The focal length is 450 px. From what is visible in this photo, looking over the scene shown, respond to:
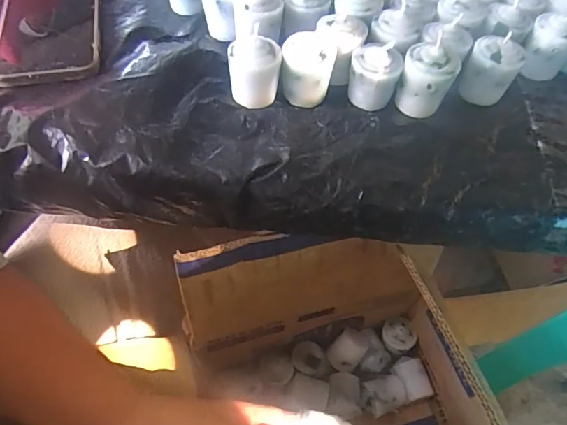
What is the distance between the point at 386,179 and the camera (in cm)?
30.6

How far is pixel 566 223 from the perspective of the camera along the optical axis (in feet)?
0.989

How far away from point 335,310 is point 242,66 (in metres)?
0.253

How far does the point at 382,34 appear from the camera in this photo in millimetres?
330

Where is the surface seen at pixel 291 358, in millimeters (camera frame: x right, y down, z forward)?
(10, 165, 504)

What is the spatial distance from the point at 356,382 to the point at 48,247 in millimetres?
342

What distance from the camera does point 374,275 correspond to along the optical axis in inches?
16.48

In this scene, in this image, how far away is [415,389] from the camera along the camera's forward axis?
494 mm

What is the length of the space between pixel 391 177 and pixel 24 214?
32.6 centimetres

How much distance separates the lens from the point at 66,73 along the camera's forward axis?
0.336m

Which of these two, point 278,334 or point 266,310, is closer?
point 266,310

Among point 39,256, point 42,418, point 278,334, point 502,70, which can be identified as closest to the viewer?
point 42,418

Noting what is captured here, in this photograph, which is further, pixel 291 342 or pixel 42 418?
pixel 291 342

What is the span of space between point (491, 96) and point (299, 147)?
0.155m

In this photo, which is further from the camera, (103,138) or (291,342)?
(291,342)

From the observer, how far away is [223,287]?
360 mm

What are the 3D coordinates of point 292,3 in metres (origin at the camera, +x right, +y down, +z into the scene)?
(0.007, -0.161, 0.345)

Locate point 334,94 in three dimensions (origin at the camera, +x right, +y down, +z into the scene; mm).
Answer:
(40, -92, 349)

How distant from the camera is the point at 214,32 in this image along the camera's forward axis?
14.68 inches

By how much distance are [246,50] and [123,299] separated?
0.233 meters

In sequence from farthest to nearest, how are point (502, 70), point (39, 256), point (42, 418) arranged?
1. point (39, 256)
2. point (502, 70)
3. point (42, 418)

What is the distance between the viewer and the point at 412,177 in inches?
12.10

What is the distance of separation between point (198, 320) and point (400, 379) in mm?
252
